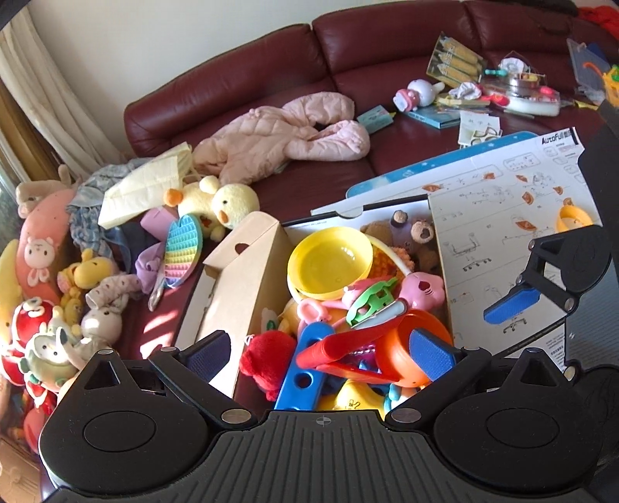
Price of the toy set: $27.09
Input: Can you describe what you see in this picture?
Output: I see my black gripper in front of an open cardboard box full of colorful toys, with a dark red leather sofa behind it holding a pink garment, plush toys and other items.
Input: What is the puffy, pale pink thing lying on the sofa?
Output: It looks like a padded jacket or similar garment.
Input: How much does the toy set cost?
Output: $27.09
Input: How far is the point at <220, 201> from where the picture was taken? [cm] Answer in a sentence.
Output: The camera depth at the point at <220, 201> is 60.7 cm.
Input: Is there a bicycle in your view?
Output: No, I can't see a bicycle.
